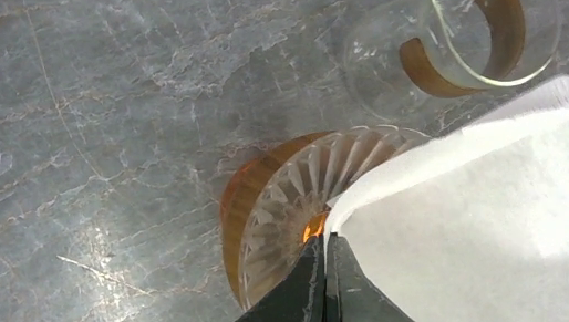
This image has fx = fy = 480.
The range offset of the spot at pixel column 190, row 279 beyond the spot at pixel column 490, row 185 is 20 centimetres.
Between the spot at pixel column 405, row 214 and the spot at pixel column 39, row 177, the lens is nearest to the spot at pixel column 405, row 214.
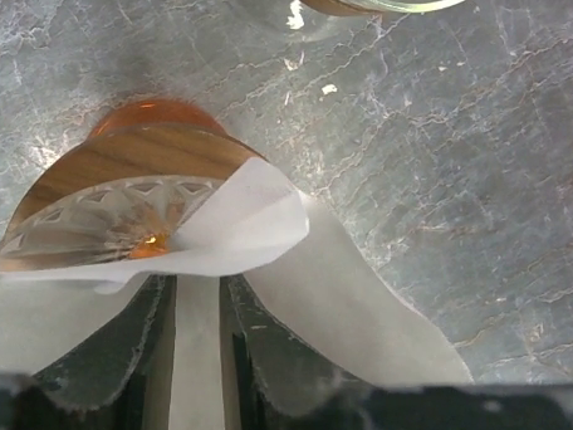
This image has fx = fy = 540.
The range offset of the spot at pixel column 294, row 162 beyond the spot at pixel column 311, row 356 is 22 centimetres.
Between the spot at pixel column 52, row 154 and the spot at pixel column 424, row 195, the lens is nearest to the spot at pixel column 52, row 154.
